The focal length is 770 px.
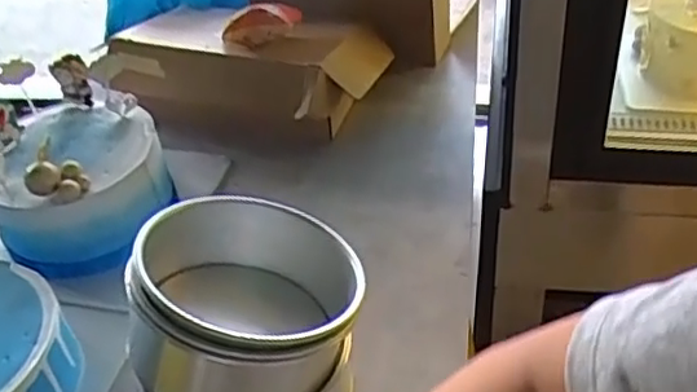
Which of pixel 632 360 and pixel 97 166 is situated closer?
pixel 632 360

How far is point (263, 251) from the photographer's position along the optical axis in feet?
2.444

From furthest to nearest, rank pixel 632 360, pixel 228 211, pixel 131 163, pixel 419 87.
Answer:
pixel 419 87
pixel 131 163
pixel 228 211
pixel 632 360

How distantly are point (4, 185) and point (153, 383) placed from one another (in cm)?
32.6

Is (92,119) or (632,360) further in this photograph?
(92,119)

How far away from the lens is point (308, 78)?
962 millimetres

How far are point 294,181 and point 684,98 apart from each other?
0.637m

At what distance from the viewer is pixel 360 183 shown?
100.1cm

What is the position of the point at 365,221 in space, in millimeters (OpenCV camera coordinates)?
(21, 32, 939)

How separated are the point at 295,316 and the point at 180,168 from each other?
0.382m

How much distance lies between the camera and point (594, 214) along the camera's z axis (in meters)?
1.047

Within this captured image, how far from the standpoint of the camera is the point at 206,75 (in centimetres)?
99.5

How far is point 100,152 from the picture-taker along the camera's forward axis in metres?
0.895

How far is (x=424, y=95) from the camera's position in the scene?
3.493 ft

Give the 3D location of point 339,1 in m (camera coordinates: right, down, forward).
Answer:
(-0.014, -0.301, 1.201)

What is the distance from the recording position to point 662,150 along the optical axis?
3.172 ft

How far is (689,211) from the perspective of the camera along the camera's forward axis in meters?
1.014

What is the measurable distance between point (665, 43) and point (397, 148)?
18.13 inches

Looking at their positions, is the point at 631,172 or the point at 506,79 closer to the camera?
the point at 631,172

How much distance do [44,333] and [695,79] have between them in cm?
97.3

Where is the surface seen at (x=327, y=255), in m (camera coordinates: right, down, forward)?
(-0.019, 0.056, 0.723)

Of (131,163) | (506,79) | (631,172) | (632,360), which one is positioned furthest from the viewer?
(506,79)

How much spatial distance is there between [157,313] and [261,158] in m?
0.454
